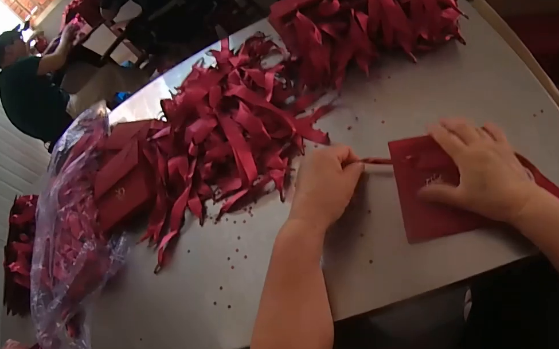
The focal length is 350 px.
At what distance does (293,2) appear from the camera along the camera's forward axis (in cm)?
56.0

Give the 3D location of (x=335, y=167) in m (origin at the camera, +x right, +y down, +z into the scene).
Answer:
(0.065, -0.008, 0.410)

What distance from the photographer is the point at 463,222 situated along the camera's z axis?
0.374 metres

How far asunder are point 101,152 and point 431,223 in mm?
695

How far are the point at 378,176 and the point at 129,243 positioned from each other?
43.9 cm

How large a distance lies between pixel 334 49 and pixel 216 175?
0.928 ft

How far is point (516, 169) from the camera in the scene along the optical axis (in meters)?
0.324

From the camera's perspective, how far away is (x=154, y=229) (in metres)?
0.583

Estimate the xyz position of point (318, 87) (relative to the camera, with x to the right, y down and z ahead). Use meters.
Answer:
(0.059, -0.146, 0.576)

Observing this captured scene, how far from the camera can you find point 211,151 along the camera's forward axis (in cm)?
56.2

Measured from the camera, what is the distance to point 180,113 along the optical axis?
1.976 ft

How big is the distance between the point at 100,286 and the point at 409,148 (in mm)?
560

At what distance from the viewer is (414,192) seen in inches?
15.64

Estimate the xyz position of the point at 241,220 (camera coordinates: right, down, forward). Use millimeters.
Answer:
(-57, 66, 515)

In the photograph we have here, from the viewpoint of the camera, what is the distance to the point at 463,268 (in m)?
0.372

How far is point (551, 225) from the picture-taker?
0.900 ft
